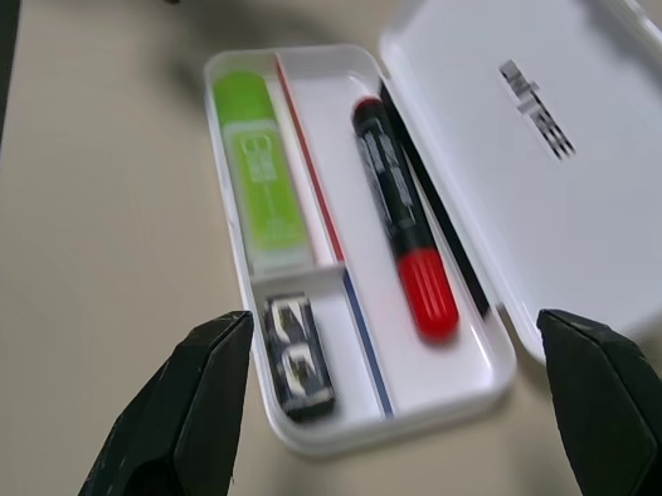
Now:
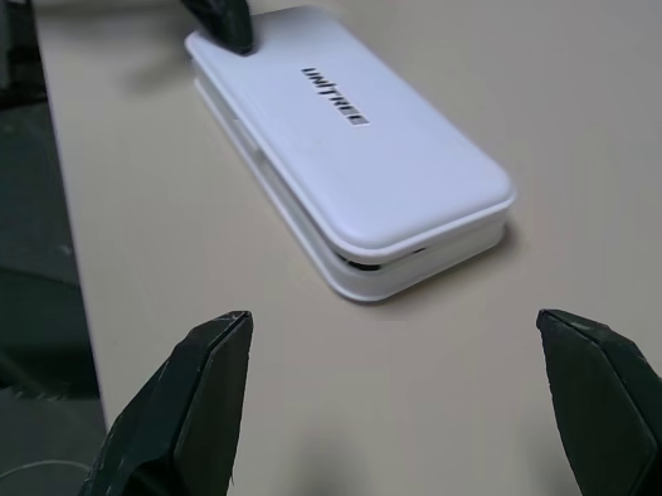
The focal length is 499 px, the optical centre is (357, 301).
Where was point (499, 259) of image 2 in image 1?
[483, 427]
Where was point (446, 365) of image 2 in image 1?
out of view
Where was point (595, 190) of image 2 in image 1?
hidden
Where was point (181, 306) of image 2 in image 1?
[76, 421]
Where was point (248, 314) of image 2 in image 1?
on the gripper
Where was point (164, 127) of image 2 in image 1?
[128, 153]
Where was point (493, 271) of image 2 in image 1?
[473, 443]
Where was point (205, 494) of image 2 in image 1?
on the gripper
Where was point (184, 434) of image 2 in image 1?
on the gripper
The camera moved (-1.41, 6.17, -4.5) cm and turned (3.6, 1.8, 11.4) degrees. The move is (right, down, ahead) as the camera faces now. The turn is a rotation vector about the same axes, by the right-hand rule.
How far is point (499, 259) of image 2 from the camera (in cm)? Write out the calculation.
Same point in image 1: (483, 427)
Lens distortion: small
Without the rotation = (483, 427) rotated by (-3.6, -1.8, -11.4) degrees = (494, 433)
Parallax in y = 433 - 259 = 174 px
Pixels from centre = 433 - 301 = 132 px
Depth = (focal length × move down - pixels from centre × move ahead) / parallax = (499 × 6.17 - 132 × (-4.5)) / 174 = (3078.83 - (-594)) / 174 = 3672.83 / 174 = 21.1 cm
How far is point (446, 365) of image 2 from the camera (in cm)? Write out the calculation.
Same point in image 1: out of view, so can't triangulate
Estimated depth ≈ 18.0 cm
